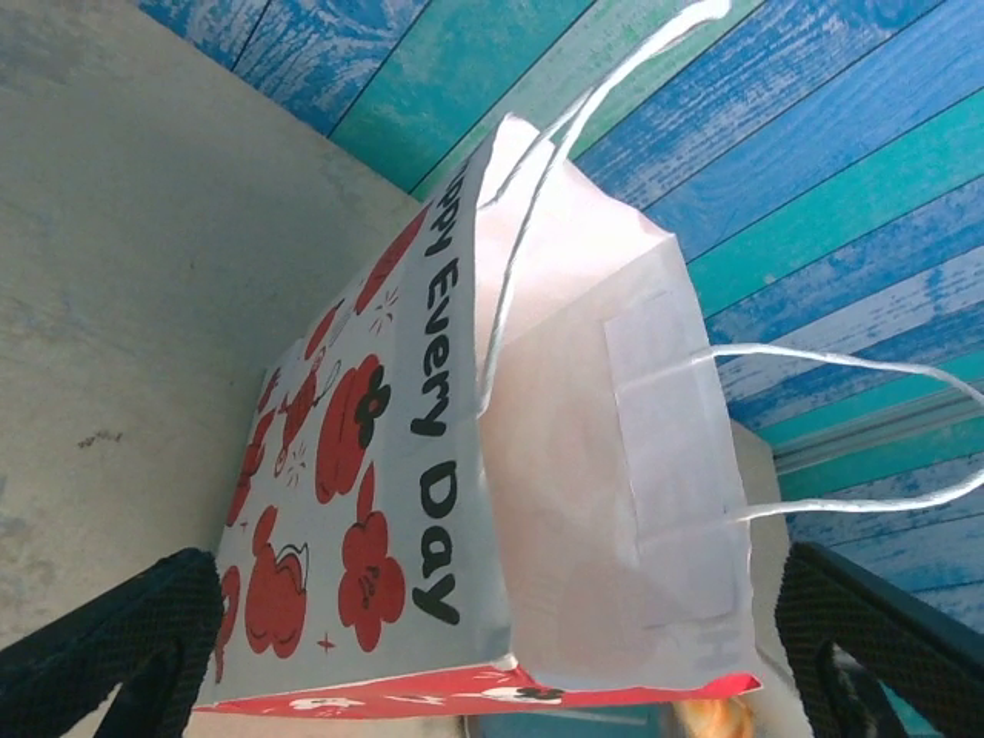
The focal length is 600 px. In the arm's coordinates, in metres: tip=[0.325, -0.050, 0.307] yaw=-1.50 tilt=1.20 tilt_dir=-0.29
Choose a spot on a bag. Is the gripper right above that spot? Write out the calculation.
Bag: pixel (428, 560)
Where the gripper would land: (77, 705)
Error right in the image ≈ 0.031 m
Error up in the image ≈ 0.022 m
Image right, in the arm's axes = (cos(yaw), sin(yaw)) = (cos(-1.50), sin(-1.50)) = (0.071, -0.997)
Image up, in the arm's axes = (-sin(yaw), cos(yaw)) = (0.997, 0.071)
Move = error right * image right + error up * image up = 0.031 * (0.071, -0.997) + 0.022 * (0.997, 0.071) = (0.024, -0.029) m
Target = tip + move = (0.325, -0.050) + (0.024, -0.029) = (0.349, -0.079) m
Length of the move = sqrt(0.024^2 + (-0.029)^2) = 0.038 m
Lined up (within 0.02 m)? 0.038 >= 0.02, so no
